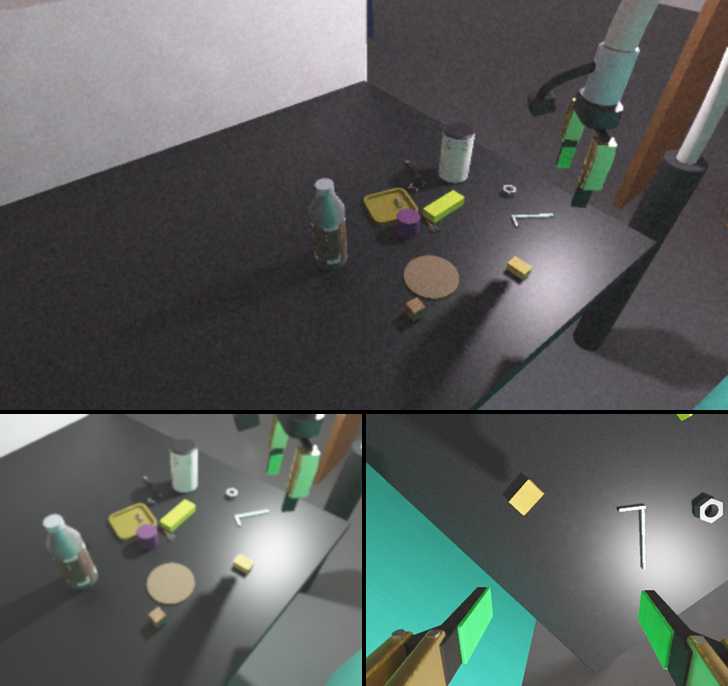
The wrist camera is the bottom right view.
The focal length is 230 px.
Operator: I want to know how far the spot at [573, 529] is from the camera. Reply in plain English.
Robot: I'd estimate 295 mm.
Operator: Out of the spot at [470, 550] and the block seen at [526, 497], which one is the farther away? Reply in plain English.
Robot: Looks like the spot at [470, 550].
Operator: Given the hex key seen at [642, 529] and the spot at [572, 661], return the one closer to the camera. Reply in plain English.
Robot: The hex key seen at [642, 529] is in front.
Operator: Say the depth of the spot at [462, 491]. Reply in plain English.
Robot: The spot at [462, 491] sits about 294 mm away.
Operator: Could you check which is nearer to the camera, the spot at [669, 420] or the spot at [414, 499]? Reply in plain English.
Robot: The spot at [669, 420] is the nearer one.
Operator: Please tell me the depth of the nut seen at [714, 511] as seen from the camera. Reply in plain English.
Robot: Close to 268 mm.
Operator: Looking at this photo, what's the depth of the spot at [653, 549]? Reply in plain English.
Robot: That's 294 mm.
